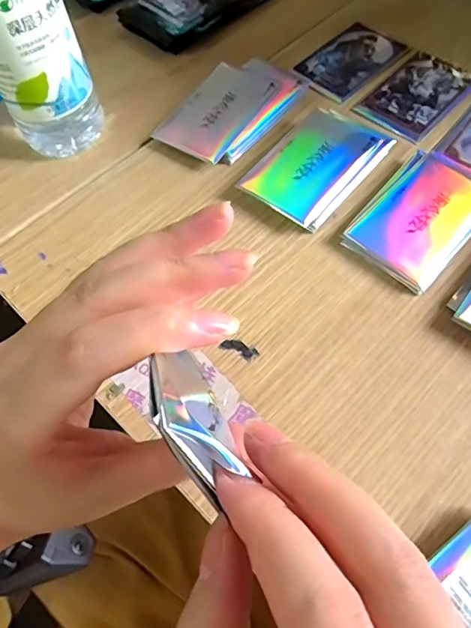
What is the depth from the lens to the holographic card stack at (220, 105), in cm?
37.9
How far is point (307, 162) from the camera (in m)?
0.337
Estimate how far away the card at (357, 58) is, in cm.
40.5
